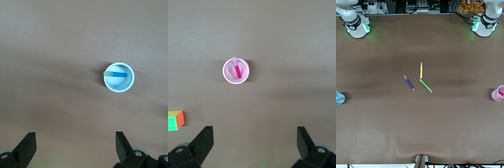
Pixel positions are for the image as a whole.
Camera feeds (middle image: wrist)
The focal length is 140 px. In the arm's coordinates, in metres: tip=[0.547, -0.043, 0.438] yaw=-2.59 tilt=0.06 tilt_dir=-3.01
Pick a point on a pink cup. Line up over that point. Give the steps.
Pink cup: at (226, 75)
Going straight down, the gripper lands at: (256, 84)
Offset right in the image ≈ -0.105 m
Offset up in the image ≈ 0.046 m
Image right, in the arm's axes = (cos(yaw), sin(yaw)) = (cos(-2.59), sin(-2.59)) = (-0.852, -0.524)
Image up, in the arm's axes = (-sin(yaw), cos(yaw)) = (0.524, -0.852)
Move = offset right × image right + offset up × image up = -0.105 × (-0.852, -0.524) + 0.046 × (0.524, -0.852) = (0.114, 0.016) m
Goal = tip + move = (0.547, -0.043) + (0.114, 0.016) = (0.661, -0.027) m
Distance to move = √(0.114² + 0.016²) = 0.115 m
Lined up to begin with (within 0.02 m)? 0.115 ≥ 0.02, so no
